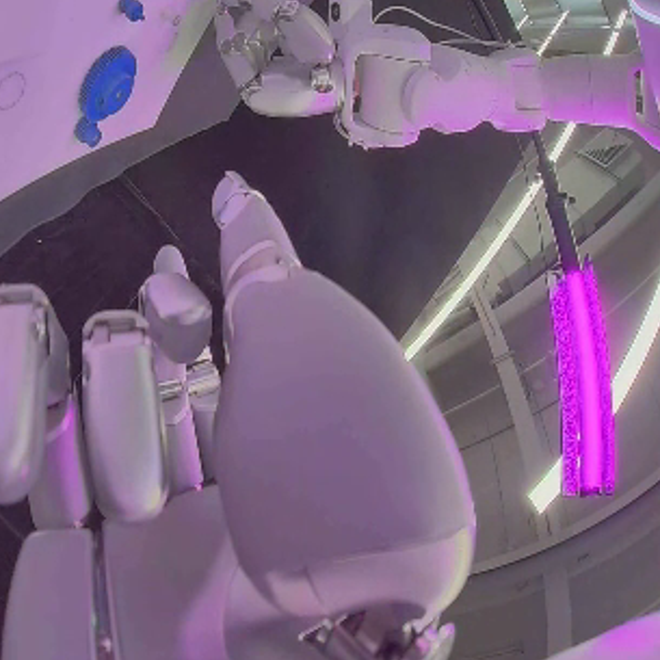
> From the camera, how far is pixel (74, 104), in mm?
~146 millimeters
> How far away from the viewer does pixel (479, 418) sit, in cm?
~252.6 centimeters
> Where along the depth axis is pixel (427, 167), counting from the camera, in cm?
~101.0 centimeters
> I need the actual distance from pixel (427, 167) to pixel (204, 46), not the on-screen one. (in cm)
~90.7 centimeters
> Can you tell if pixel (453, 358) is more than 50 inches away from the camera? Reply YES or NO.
YES
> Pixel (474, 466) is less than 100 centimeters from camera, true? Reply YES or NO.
NO
